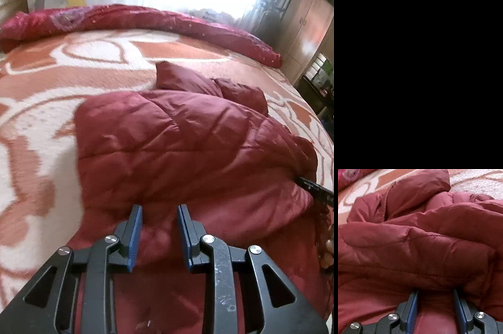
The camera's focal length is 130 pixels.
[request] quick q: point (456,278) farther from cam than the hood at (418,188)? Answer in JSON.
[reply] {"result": false}
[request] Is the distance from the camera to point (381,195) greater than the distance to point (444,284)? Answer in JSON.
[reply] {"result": true}
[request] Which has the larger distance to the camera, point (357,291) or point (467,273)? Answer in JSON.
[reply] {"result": "point (357,291)"}
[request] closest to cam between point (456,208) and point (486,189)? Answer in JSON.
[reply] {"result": "point (456,208)"}
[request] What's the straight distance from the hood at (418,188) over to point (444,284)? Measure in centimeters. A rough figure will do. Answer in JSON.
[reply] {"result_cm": 17}
